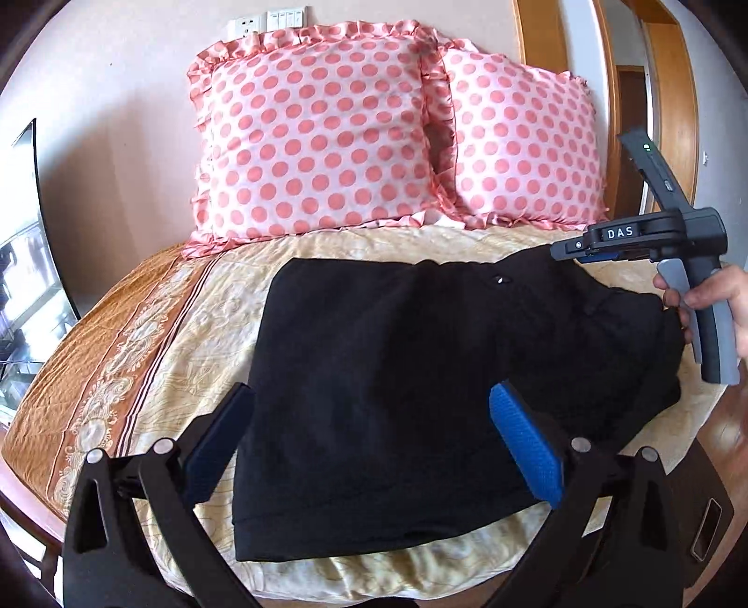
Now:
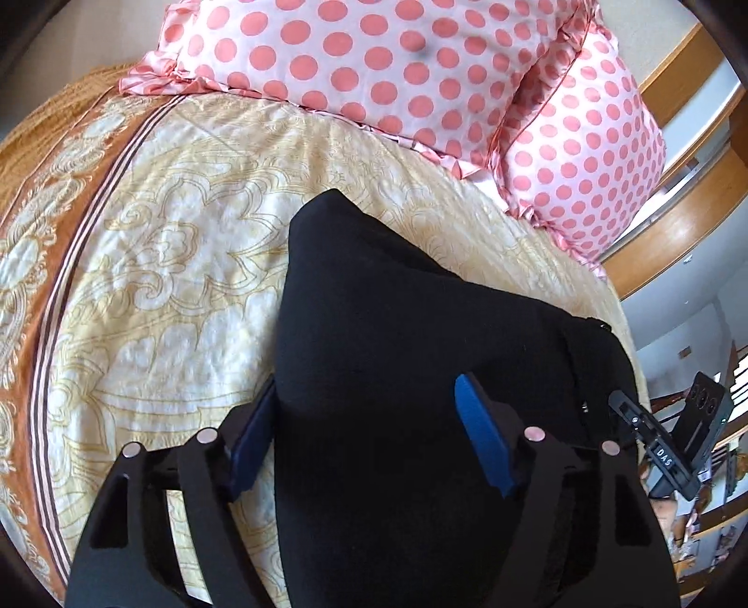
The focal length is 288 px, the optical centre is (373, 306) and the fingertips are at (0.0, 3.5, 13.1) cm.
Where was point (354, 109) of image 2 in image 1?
[326, 220]
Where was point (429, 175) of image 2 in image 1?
[390, 235]
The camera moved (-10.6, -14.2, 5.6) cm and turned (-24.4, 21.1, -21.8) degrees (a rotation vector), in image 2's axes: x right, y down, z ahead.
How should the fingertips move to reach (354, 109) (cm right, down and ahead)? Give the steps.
Same point in image 1: (326, 220)
Lens distortion: too large to triangulate
Depth ≈ 25.0 cm
Right of the camera ≈ -2.0 cm
Down from the camera ≈ -20.6 cm
From the fingertips = (right, down, depth) − fingertips = (-2.0, -20.6, 25.0) − (0.0, 3.5, 13.1) = (-2.0, -24.1, 11.9) cm
Is that point where the fingertips would close? no
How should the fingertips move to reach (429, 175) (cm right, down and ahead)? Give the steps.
Same point in image 1: (390, 235)
Lens distortion: too large to triangulate
Depth ≈ 28.5 cm
Right of the camera ≈ 6.1 cm
Down from the camera ≈ -14.1 cm
From the fingertips = (right, down, depth) − fingertips = (6.1, -14.1, 28.5) − (0.0, 3.5, 13.1) = (6.1, -17.6, 15.4) cm
Is that point where the fingertips would close? no
